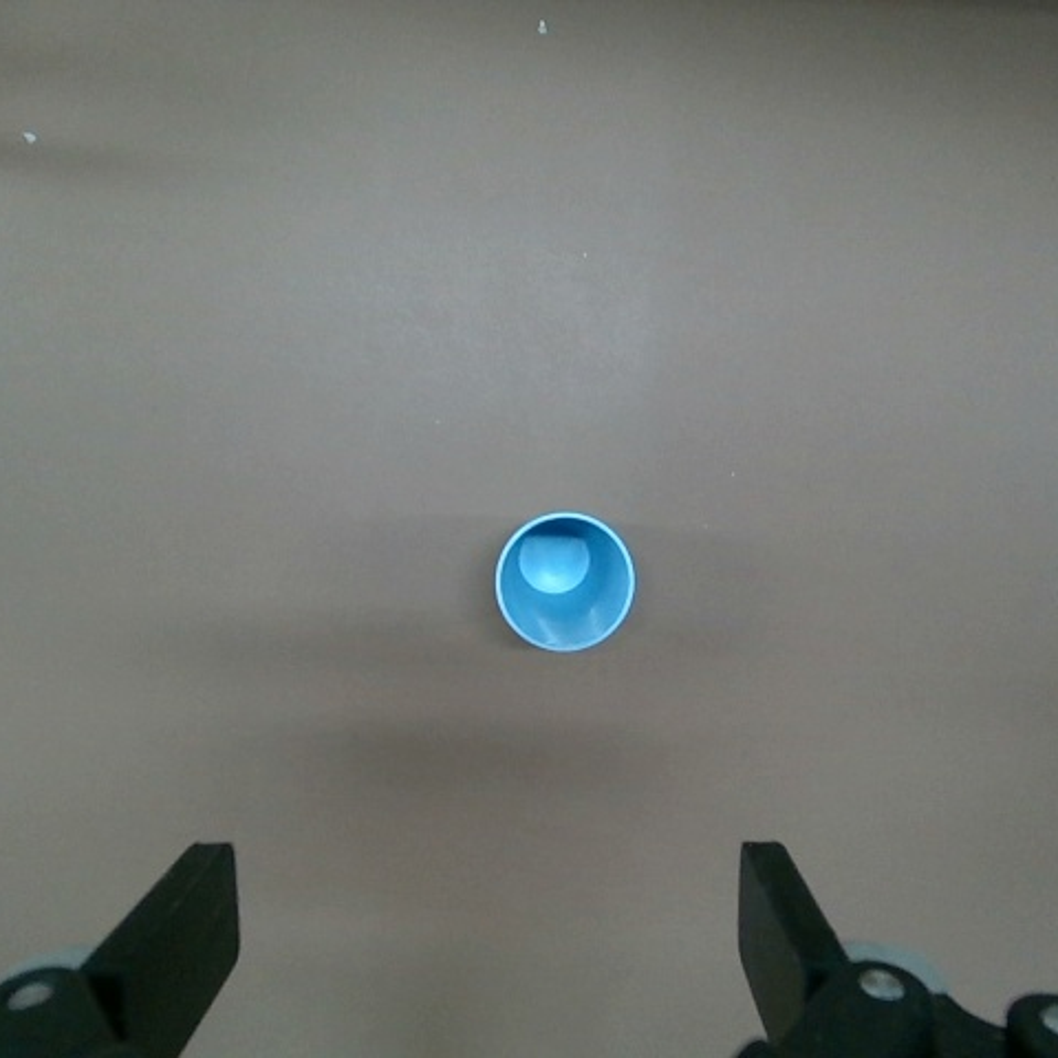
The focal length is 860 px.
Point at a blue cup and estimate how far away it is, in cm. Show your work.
Position in the image: (565, 578)
Edge pixels: (565, 512), (565, 651)
Size in pixels = 651 - 512 = 139 px
True size ≈ 9.0 cm
Depth = focal length * true size / size in pixels = 860 * 9.0 / 139 = 55.7 cm
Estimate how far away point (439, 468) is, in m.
0.57
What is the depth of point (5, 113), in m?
0.52
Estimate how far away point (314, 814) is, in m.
0.59
